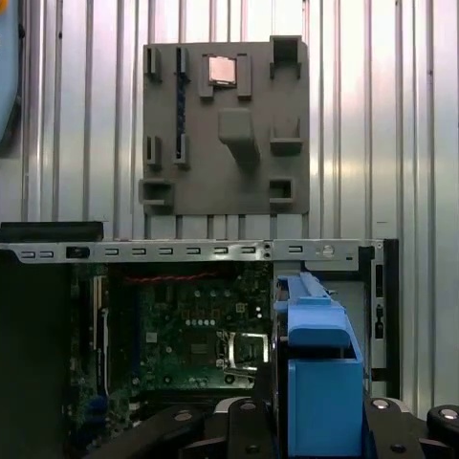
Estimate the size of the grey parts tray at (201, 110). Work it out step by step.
Real size ≈ 21.6 cm
Edges: (224, 43), (224, 213)
Apparent size = 213 - 43 = 170 px
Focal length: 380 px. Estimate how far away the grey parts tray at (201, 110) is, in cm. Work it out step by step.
Depth = focal length × real size / apparent size = 380 × 21.6 / 170 = 48.3 cm
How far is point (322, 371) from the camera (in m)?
0.109
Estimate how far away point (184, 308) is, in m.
0.458
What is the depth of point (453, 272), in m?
0.479
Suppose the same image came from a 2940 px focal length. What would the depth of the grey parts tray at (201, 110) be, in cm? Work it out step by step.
Depth = focal length × real size / apparent size = 2940 × 21.6 / 170 = 373.6 cm
